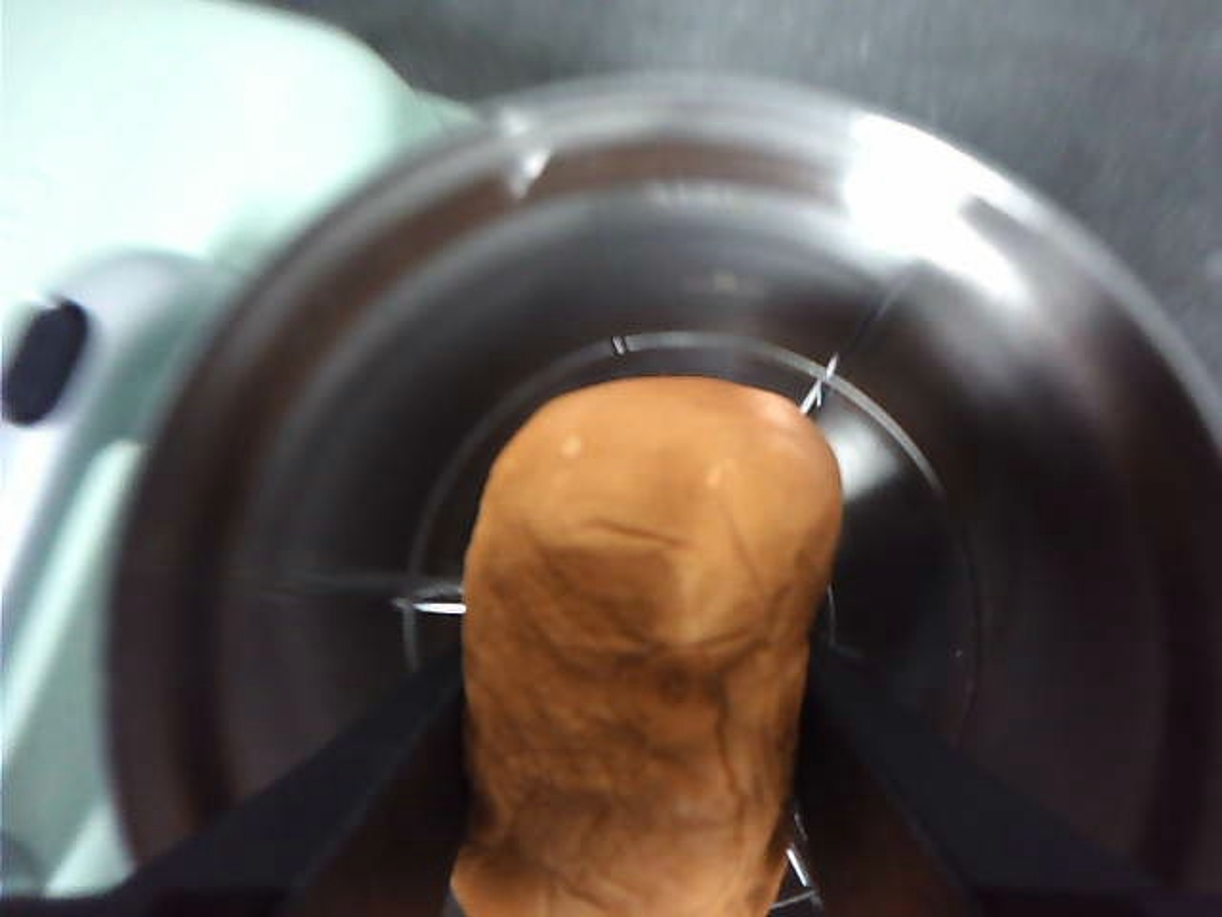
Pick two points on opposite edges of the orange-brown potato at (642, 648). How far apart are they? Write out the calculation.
Physical size ≈ 4.0 cm
Opposite edges: (462, 642), (807, 655)
Size in the image = √((807 − 462)² + (655 − 642)²) = 345 px
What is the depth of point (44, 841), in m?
0.172
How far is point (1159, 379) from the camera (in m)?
0.158
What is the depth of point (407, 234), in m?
0.144
